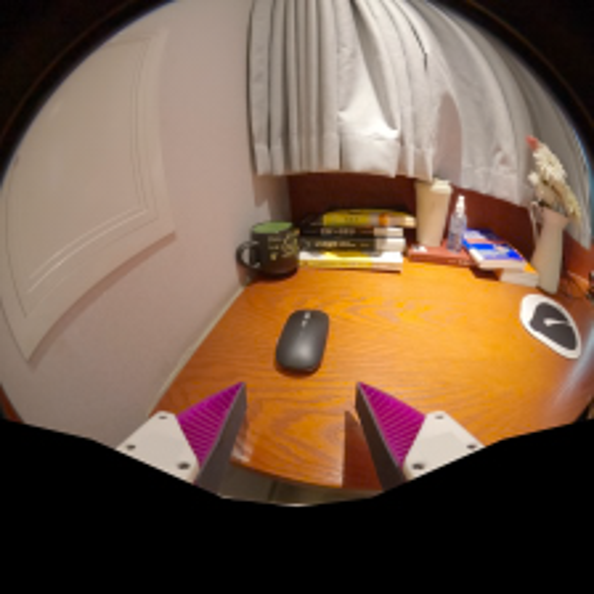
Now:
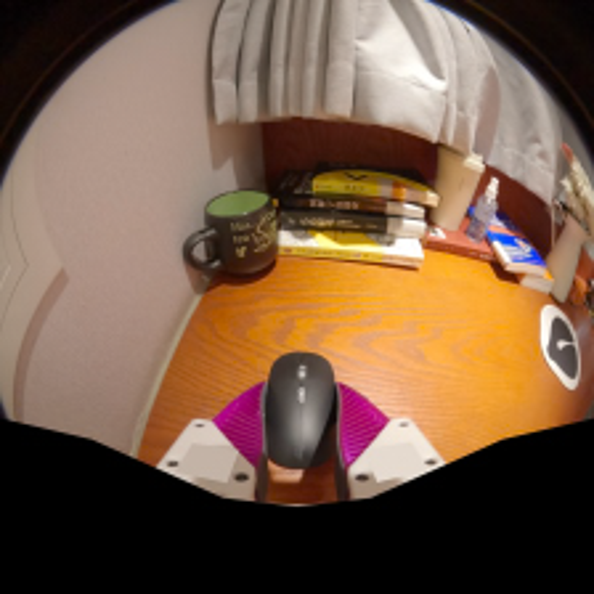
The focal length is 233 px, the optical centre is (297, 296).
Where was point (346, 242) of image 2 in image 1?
[345, 256]
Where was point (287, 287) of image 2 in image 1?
[304, 283]
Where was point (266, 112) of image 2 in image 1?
[289, 168]
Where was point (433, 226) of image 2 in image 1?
[417, 244]
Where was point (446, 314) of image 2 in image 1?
[419, 297]
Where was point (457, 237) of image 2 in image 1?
[438, 250]
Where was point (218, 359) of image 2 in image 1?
[254, 318]
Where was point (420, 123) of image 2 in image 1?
[381, 166]
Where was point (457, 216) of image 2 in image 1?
[436, 234]
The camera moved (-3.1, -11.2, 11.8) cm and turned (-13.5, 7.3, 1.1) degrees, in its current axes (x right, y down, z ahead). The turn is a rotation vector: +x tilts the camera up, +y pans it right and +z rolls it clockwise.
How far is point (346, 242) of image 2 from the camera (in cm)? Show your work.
Match in image 1: (345, 256)
Lens distortion: small
Corrected for the turn = (345, 256) rotated by (13.5, -7.3, -1.1) degrees = (316, 197)
Parallax in y = 197 - 242 = -45 px
Pixels from centre = 197 - 296 = -99 px
Depth = (focal length × move down - pixels from centre × move ahead) / parallax = (233 × (-11.2) - (-99) × 11.8) / (-45) = (-2609.6 - (-1168.2)) / (-45) = -1441.4 / (-45) = 32.0 cm
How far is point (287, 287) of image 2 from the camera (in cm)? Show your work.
Match in image 1: (304, 283)
Lens distortion: small
Corrected for the turn = (304, 283) rotated by (13.5, -7.3, -1.1) degrees = (273, 226)
Parallax in y = 226 - 287 = -61 px
Pixels from centre = 226 - 296 = -70 px
Depth = (focal length × move down - pixels from centre × move ahead) / parallax = (233 × (-11.2) - (-70) × 11.8) / (-61) = (-2609.6 - (-826)) / (-61) = -1783.6 / (-61) = 29.2 cm
